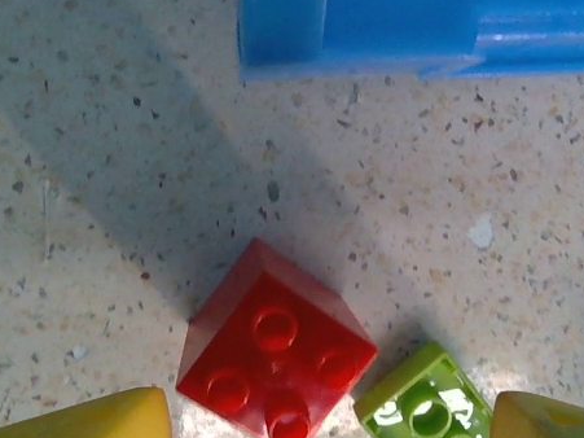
Is the tray at pixel (284, 0) in front of the red lego at pixel (277, 363), as seen from the camera?
=> yep
Find the depth of the point at (156, 309).
=> 14.0cm
how far away is the green lego at pixel (439, 434) from the camera in this shot
=> 14.1cm
How far is the green lego at pixel (439, 434) located from the point at (348, 210)?
=> 7.0cm
Range to the point at (348, 210)?
=> 14.2cm
What depth would a depth sensor at the camera report for the point at (13, 371)?
=> 13.8cm
